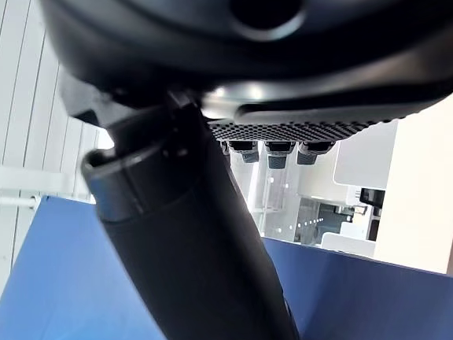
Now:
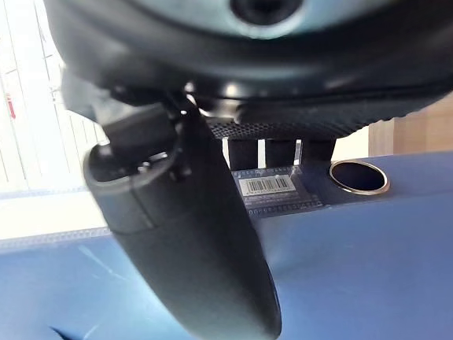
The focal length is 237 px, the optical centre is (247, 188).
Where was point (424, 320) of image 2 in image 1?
out of view
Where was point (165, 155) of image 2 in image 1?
moved
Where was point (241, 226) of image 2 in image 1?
moved
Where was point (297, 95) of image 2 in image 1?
on the gripper
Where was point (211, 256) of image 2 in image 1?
moved
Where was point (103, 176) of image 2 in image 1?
on the gripper
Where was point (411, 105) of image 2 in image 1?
on the gripper
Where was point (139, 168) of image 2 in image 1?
moved
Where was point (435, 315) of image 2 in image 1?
out of view
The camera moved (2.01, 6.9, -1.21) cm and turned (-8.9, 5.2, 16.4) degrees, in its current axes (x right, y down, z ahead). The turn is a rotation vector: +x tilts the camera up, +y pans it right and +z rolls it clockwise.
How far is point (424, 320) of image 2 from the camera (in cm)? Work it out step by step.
Match in image 1: out of view, so can't triangulate
Depth by eye ≈ 12.0 cm
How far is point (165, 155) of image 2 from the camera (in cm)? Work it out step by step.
Match in image 1: it moved, so can't triangulate
Depth by eye ≈ 5.5 cm
